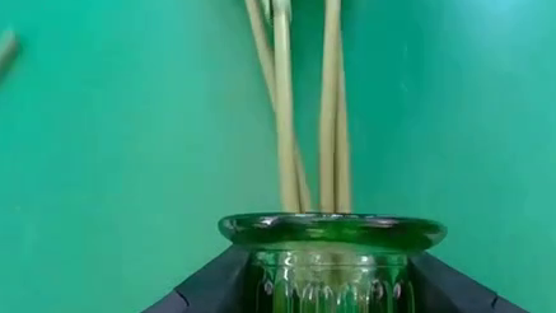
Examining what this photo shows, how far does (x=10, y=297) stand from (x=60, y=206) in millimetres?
30

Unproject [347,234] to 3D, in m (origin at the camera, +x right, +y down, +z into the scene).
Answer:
(0.013, 0.014, 0.074)

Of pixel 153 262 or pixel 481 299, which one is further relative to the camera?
pixel 153 262

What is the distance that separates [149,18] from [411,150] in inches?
4.00

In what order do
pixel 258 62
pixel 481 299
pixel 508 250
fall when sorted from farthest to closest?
pixel 258 62 → pixel 508 250 → pixel 481 299

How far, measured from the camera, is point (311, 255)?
3.02 inches

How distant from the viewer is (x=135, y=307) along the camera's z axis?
11.7 cm

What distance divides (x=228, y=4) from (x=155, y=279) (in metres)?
0.095

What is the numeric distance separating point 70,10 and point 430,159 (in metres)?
0.141

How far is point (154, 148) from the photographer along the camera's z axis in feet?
0.433

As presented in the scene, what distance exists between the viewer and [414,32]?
0.138 metres

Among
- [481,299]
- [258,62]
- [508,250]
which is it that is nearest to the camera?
[481,299]

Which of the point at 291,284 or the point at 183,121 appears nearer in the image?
the point at 291,284

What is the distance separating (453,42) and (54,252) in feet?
0.468

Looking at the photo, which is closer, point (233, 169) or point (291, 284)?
point (291, 284)

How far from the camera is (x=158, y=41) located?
0.146 m

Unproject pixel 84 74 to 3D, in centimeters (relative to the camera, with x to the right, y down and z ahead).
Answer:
(-6.8, -2.9, 14.9)

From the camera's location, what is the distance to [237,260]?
85 millimetres

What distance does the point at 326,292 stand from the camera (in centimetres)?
7.5

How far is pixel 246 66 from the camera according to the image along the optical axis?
14.0 cm

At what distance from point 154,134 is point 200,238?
0.122ft

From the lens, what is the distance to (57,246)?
4.92 inches

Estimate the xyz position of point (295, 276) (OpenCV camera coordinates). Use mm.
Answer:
(3, 23, 76)
